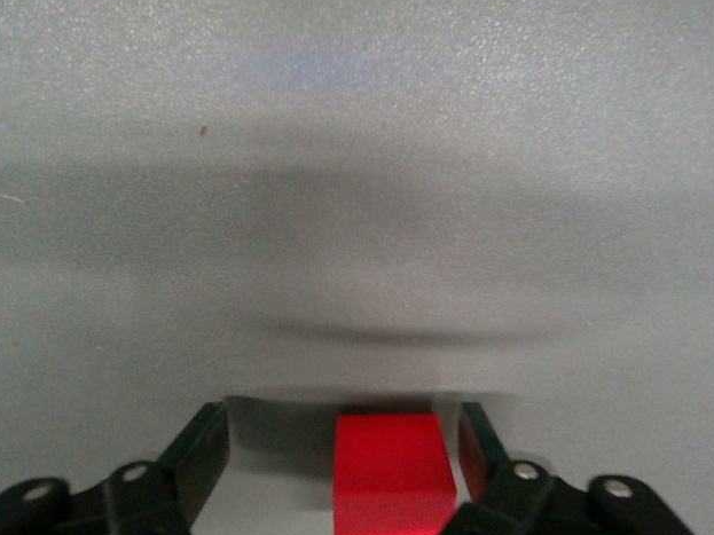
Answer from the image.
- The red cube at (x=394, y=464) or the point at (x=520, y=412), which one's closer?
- The red cube at (x=394, y=464).
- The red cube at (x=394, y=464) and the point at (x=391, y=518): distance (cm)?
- About 1.4cm.
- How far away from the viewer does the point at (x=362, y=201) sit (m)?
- About 0.131m.
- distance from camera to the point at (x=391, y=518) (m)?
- About 0.126m.
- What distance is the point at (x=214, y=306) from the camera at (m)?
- About 0.140m.
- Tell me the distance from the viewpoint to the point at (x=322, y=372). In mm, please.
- About 148mm.
